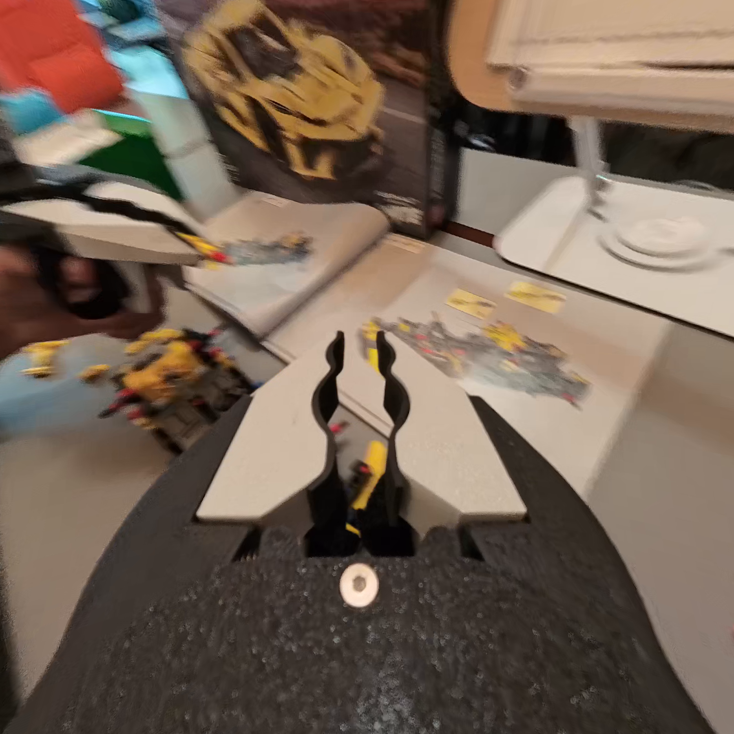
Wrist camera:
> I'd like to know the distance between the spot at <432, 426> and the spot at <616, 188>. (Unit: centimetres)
approx. 39.5 centimeters
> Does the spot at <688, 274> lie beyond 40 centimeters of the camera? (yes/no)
no
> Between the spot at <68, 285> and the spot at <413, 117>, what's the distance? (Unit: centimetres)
approx. 27.6 centimeters
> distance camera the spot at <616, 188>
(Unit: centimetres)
approx. 32.7 centimeters
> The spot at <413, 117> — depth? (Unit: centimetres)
approx. 26.1 centimeters
